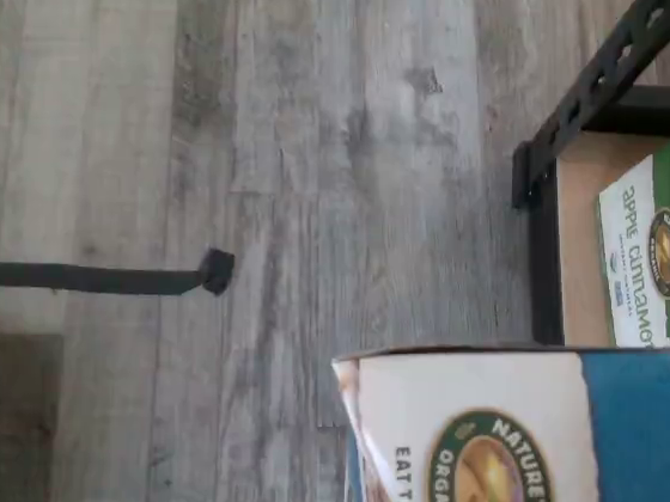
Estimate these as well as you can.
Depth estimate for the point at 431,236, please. ~55.8 centimetres.
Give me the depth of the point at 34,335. ~53.1 centimetres.
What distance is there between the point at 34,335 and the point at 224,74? ~24.7 centimetres.
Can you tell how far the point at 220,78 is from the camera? ~59.0 centimetres.
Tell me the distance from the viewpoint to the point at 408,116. ~58.4 centimetres.
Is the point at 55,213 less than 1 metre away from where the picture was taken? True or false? True.
